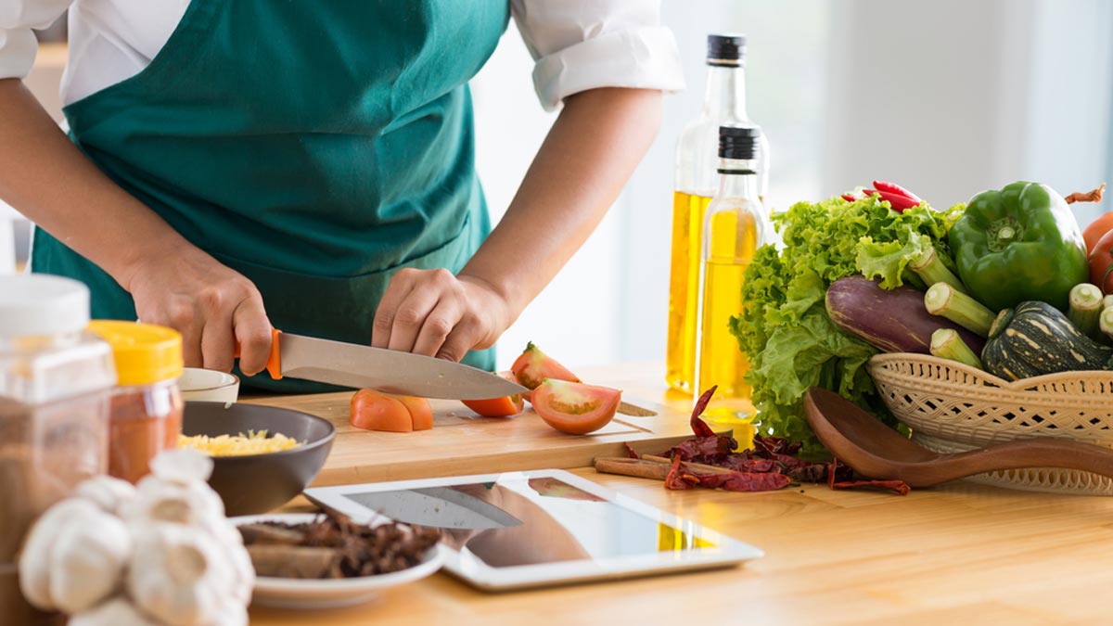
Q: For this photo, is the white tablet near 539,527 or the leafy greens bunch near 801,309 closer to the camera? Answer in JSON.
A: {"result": "white tablet"}
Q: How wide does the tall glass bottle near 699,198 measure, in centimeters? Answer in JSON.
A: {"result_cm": 8.0}
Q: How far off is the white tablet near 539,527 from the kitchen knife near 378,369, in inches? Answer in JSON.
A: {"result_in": 11.9}
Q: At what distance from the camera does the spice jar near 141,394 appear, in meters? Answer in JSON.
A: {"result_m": 1.109}
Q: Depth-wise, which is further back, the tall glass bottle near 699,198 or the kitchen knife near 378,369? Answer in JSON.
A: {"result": "tall glass bottle"}
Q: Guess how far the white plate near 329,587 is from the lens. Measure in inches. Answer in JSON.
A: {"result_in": 43.8}
